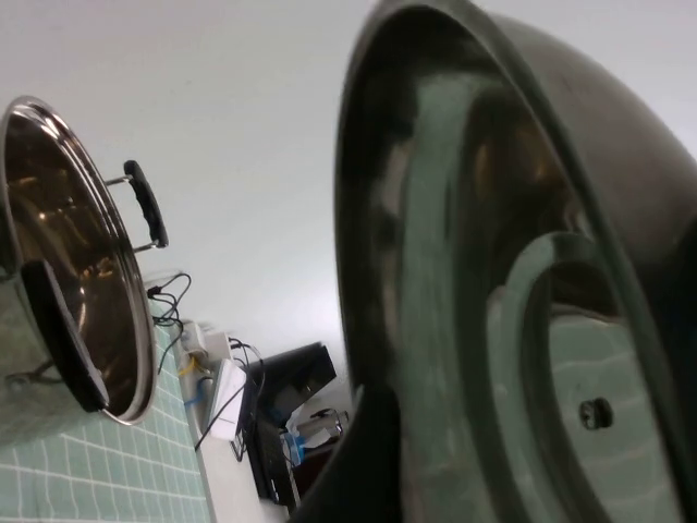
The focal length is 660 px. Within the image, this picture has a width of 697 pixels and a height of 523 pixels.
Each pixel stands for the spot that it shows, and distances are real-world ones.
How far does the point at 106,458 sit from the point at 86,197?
1.055ft

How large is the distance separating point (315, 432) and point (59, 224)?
1.18m

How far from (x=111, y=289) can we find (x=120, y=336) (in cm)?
4.3

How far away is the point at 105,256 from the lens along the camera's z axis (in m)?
0.57

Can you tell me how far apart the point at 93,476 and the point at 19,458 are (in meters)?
0.14

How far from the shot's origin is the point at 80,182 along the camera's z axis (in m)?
0.54

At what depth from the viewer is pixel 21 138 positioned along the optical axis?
487 millimetres

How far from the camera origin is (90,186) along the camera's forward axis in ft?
1.79

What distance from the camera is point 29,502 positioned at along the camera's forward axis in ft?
1.79

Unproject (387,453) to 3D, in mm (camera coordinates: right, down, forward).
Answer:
(6, 24, 87)

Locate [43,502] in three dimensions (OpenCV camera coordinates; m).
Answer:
(-0.258, 0.199, 0.568)

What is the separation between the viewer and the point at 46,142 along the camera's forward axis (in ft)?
1.66

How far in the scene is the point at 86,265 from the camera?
1.839 feet

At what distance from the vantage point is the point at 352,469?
0.272 feet

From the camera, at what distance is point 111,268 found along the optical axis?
22.30 inches

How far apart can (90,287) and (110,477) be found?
269 millimetres

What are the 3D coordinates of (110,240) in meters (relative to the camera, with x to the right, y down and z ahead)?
(-0.200, -0.026, 0.566)
